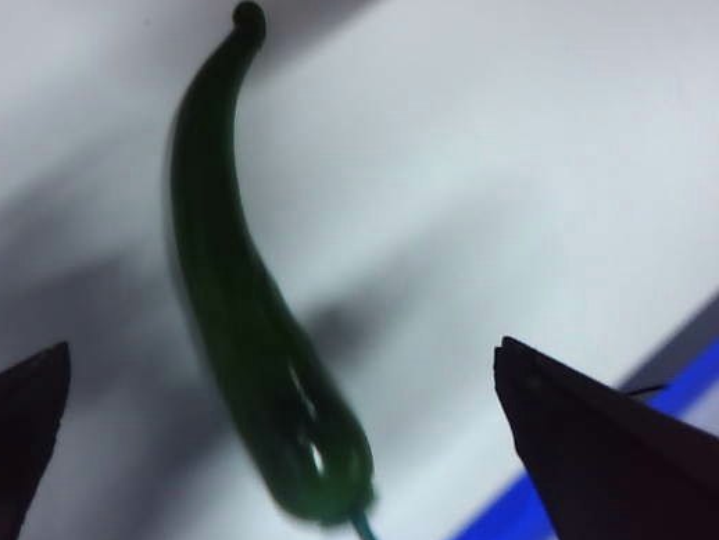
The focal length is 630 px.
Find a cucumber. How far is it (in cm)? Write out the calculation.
Pixel: (249, 303)
Edge pixels: (201, 66), (313, 523)
Size in the image = √((313 - 201)² + (523 - 66)²) = 471 px
Actual size ≈ 14.6 cm
Depth = focal length · actual size / size in the image = 630 · 14.6 / 471 = 19.5 cm
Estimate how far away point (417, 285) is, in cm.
22.6
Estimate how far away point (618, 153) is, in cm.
24.0
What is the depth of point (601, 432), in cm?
9.6
